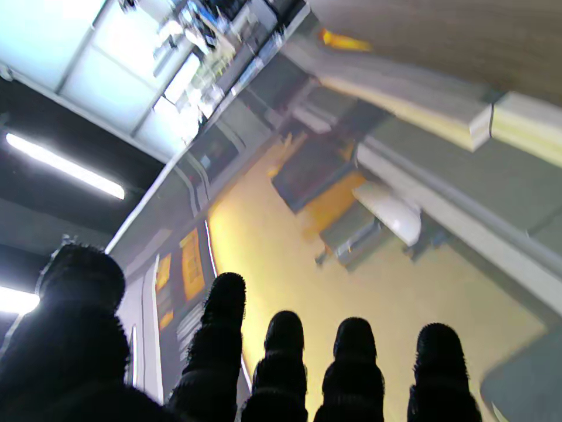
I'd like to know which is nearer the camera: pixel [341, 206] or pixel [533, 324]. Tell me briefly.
Pixel [533, 324], by the look of it.
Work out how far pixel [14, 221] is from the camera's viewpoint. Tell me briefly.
Close to 110.2 inches.
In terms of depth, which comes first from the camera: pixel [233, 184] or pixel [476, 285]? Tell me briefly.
Pixel [476, 285] is in front.
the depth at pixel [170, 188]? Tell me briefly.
Depth: 41.6 inches.
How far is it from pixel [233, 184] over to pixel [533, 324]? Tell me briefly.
roughly 25.3 inches
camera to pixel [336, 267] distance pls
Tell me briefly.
Approximately 18.9 inches.
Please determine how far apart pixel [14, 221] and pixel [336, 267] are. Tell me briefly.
Looks like 133.4 inches.
